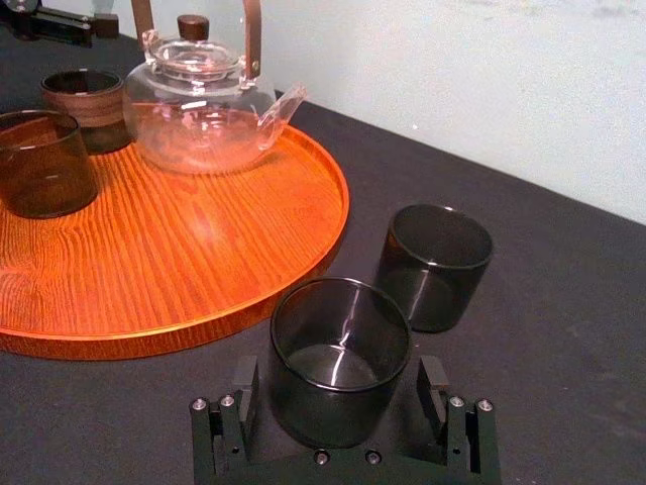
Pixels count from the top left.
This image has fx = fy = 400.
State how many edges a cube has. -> A cube has 12 edges.
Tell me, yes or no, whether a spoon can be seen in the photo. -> No, none is visible.
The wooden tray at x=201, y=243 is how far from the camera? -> 0.300 m
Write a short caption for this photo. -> Tea set on a dark tabletop
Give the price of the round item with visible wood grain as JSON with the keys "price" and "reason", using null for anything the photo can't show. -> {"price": null, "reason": "The photo can't show what it cost."}
